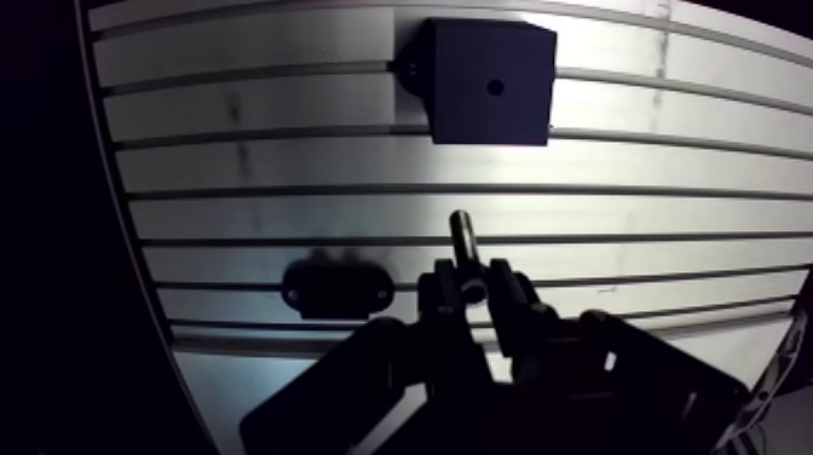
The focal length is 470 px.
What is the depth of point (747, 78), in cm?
31.2
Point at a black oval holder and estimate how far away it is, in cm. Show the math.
Location: (338, 289)
Edges: (281, 282), (395, 287)
Span in the image = sqrt((395 - 281)^2 + (287 - 282)^2) = 114 px
Physical span: about 10.4 cm
Depth = focal length * physical span / span in the image = 470 * 10.4 / 114 = 42.9 cm
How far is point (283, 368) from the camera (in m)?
0.47
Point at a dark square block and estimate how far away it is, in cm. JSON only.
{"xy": [490, 81], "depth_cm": 26.9}
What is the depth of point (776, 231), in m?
0.40
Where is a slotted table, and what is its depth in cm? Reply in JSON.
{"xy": [678, 157], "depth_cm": 35.6}
